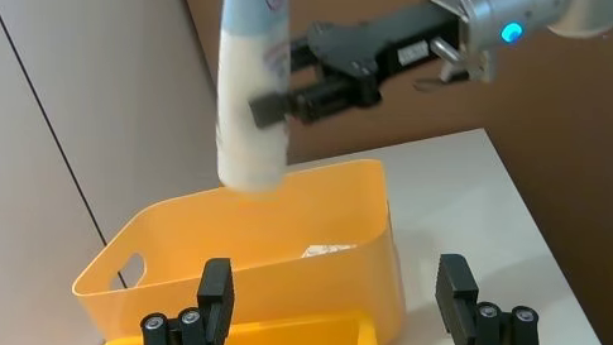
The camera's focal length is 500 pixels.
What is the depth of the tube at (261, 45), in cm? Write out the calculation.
Real size ≈ 4.0 cm
Edge pixels: (220, 44), (288, 46)
Size in pixels = √((288 - 220)² + (46 - 44)²) = 68 px
Depth = focal length × real size / size in pixels = 500 × 4.0 / 68 = 29.4 cm
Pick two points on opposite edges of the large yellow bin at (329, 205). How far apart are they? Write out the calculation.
Real size ≈ 27.4 cm
Edge pixels: (79, 299), (393, 249)
Size in pixels = √((393 - 79)² + (299 - 249)²) = 318 px
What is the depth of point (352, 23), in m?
0.879
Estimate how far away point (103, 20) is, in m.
0.677
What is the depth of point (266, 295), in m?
0.406
